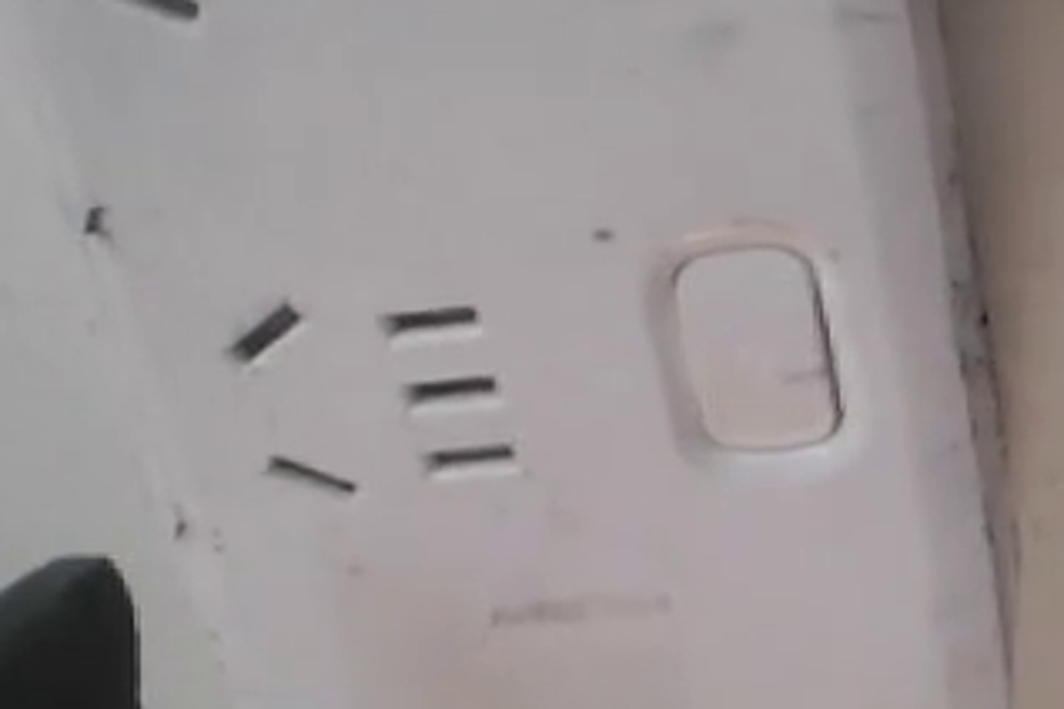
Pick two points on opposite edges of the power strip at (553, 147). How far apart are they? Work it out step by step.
Actual size ≈ 6.8 cm
Edge pixels: (89, 215), (943, 91)
Apparent size = √((943 − 89)² + (215 − 91)²) = 863 px
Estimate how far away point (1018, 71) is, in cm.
14.7
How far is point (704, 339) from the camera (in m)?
0.127
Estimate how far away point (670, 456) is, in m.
0.132
